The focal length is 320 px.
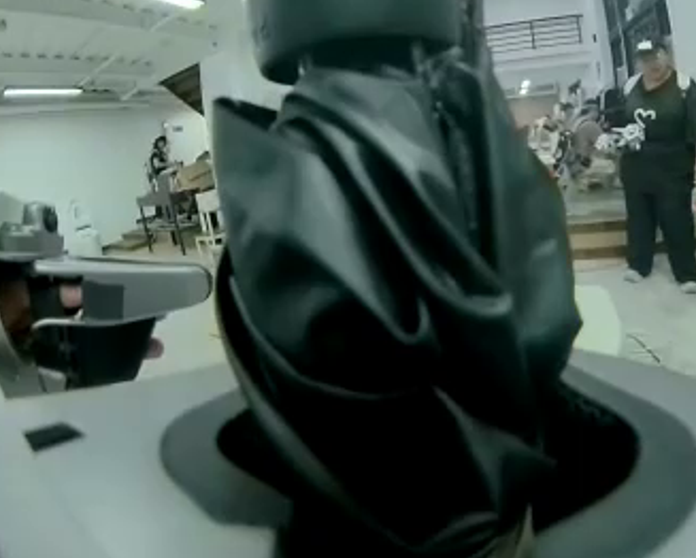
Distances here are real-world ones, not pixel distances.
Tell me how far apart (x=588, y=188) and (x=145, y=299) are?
3.729m

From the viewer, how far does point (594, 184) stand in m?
2.610

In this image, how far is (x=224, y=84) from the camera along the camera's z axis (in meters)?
3.818

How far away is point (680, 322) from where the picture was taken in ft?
3.832

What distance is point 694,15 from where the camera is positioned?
1.273 metres

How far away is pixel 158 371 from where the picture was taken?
1.983 metres

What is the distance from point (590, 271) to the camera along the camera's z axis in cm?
186.3

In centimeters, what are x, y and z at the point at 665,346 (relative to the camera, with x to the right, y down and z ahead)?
(146.2, 44.3, 112.0)

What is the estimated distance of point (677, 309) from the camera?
1236mm

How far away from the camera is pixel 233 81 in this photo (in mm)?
3486

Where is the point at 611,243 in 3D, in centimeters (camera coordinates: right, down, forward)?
(196.5, -15.4, 191.3)

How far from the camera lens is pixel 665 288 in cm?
141.5

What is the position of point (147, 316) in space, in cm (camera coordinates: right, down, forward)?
(-11.9, 2.6, 19.1)
